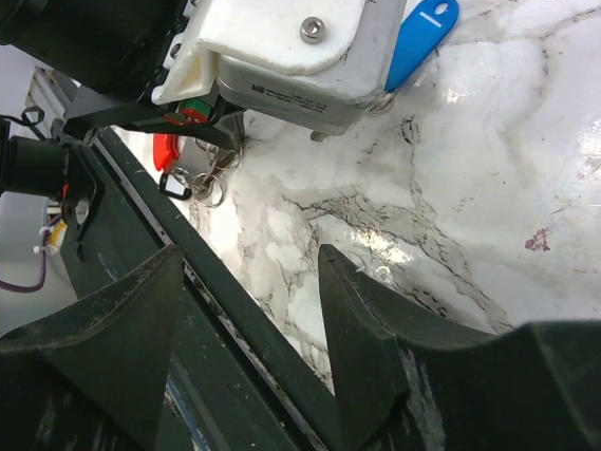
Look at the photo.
the blue plastic tag at (433, 18) left/right of gripper = Right.
remaining stroke from the jaw tips to the blue plastic tag at (433, 18) = 9.5 centimeters.
